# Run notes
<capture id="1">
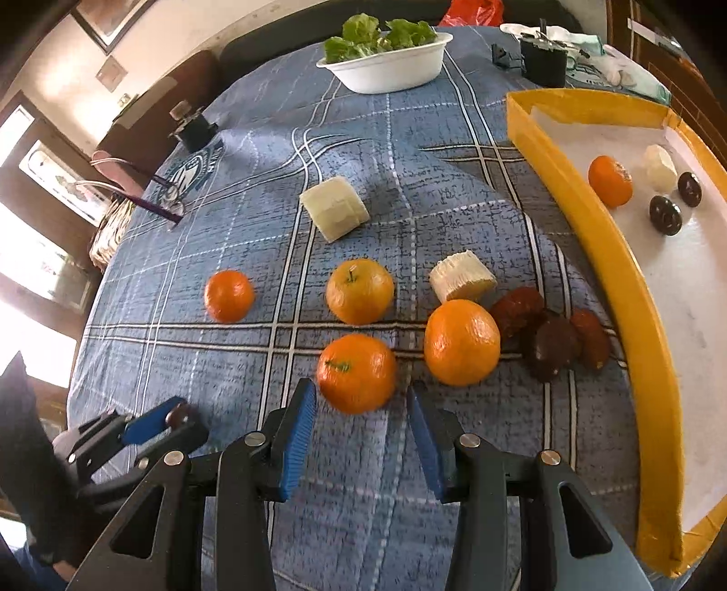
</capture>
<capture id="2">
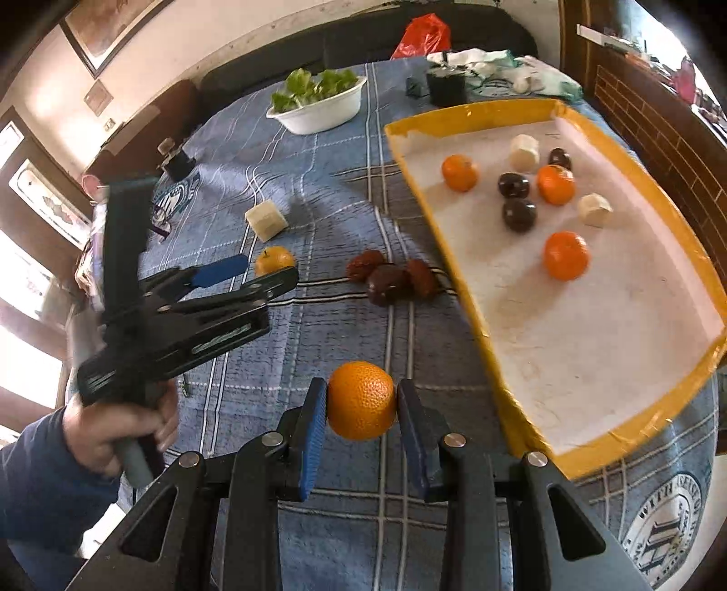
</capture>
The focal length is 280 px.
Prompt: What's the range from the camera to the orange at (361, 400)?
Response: That's 110 mm.

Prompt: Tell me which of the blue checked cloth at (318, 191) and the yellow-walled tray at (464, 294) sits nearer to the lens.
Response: The yellow-walled tray is nearer.

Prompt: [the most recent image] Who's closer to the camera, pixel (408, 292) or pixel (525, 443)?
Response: Pixel (525, 443), it seems.

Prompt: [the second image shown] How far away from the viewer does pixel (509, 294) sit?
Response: About 174 mm.

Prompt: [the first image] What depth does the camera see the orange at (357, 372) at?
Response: Around 116 mm.

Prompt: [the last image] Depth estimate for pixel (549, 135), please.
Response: Estimated at 225 mm.

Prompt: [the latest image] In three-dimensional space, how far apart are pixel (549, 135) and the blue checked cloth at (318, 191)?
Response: About 285 mm.

